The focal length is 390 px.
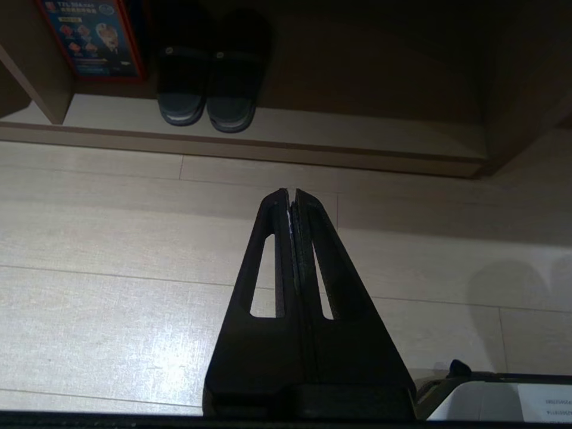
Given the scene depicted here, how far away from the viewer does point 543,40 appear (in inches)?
24.15

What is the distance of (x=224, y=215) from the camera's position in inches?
28.51

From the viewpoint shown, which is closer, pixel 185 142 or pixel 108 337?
pixel 108 337

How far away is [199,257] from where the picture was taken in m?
0.690

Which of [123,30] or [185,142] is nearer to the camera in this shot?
[123,30]

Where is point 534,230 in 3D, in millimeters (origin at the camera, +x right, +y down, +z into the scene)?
(471, 30, 771)

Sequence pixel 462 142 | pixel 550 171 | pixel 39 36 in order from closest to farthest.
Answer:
pixel 39 36 < pixel 462 142 < pixel 550 171

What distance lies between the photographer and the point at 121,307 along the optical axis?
2.113 feet

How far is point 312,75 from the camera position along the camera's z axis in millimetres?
762

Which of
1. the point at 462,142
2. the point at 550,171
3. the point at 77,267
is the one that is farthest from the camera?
the point at 550,171

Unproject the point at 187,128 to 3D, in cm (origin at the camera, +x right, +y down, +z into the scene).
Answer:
(-18.0, -15.8, 69.9)

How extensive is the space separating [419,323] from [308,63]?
527 millimetres

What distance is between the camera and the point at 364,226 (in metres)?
0.743

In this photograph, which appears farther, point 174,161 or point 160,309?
point 174,161

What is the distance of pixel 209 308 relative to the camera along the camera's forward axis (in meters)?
0.659

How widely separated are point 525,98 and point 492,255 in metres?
0.279

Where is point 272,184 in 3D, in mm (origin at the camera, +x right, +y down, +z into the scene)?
(-27, -58, 744)

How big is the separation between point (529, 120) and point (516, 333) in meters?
0.358

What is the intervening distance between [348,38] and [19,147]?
0.696 metres

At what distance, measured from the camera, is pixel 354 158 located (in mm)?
744

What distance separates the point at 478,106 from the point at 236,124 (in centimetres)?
46.1

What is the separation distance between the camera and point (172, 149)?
2.437 feet

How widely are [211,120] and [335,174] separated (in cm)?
26.2
